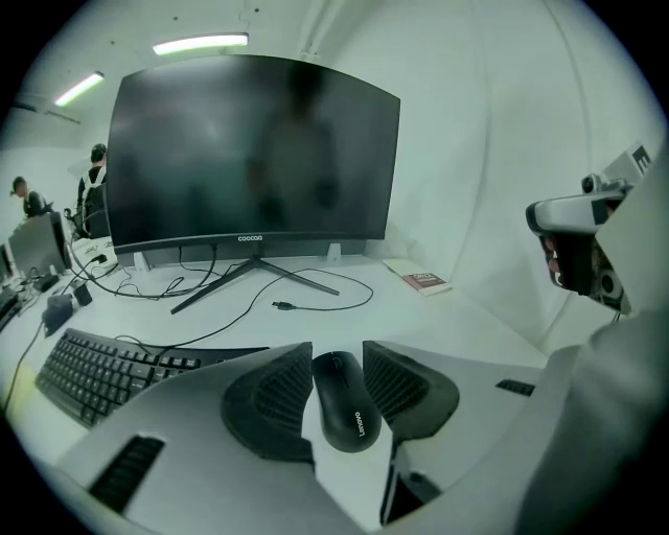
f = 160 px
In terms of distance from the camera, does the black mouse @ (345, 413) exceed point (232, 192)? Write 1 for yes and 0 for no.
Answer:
0
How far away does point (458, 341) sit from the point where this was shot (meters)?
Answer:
0.237 m.
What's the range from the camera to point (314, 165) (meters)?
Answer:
0.256 m.
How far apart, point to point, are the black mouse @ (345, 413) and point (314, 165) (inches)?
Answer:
13.8 in.
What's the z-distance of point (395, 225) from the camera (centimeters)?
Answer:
56.0 cm.
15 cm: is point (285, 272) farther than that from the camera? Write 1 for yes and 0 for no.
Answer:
1
